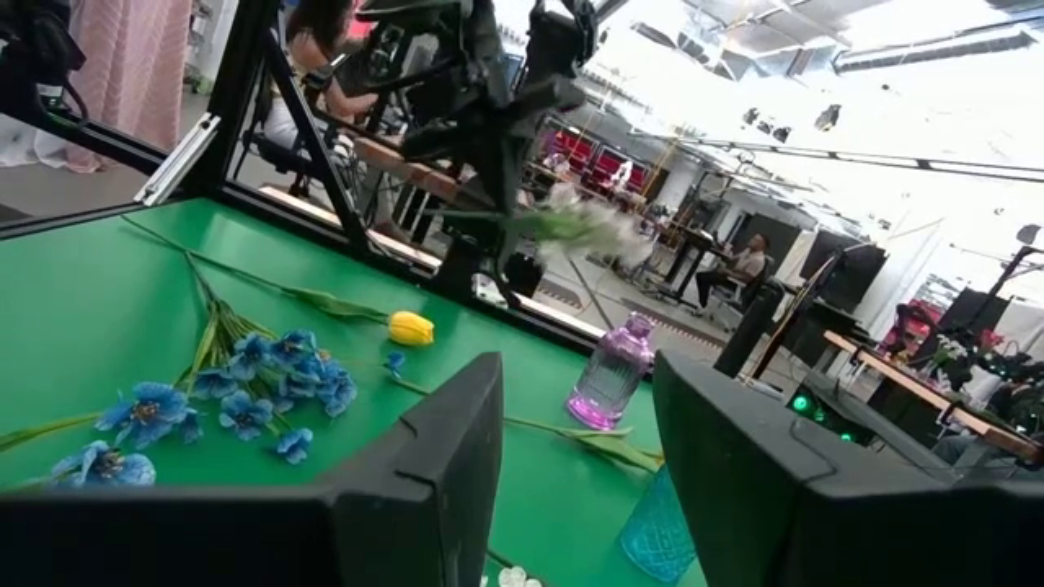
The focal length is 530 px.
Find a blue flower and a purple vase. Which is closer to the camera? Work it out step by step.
Blue flower: at (245, 416), depth ≈ 34.6 cm
Purple vase: at (622, 359), depth ≈ 56.1 cm
Comparison: 34.6 < 56.1
Closer: blue flower
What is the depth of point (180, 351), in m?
0.40
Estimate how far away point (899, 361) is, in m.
3.37
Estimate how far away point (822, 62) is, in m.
4.83
